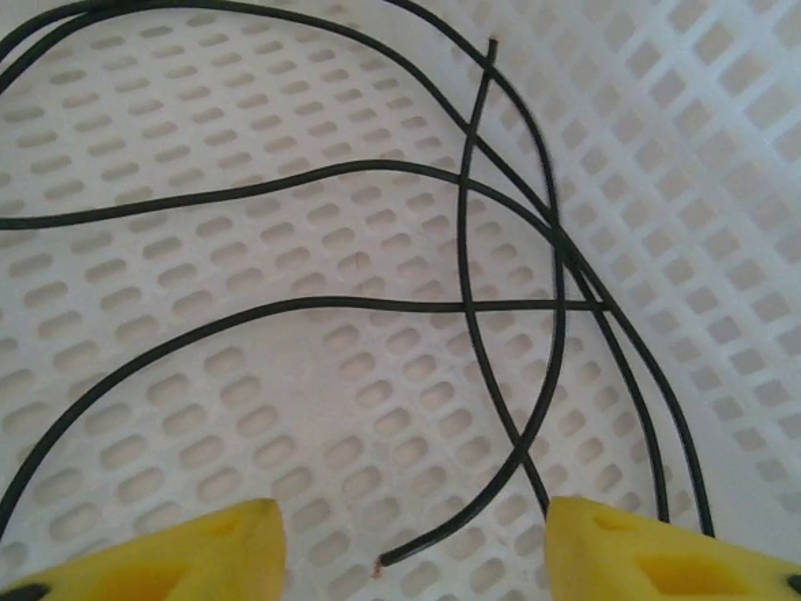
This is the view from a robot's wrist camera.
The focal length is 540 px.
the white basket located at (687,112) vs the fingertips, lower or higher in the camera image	higher
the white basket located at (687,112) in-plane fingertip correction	right: 3 inches, up: 2 inches
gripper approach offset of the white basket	3 inches
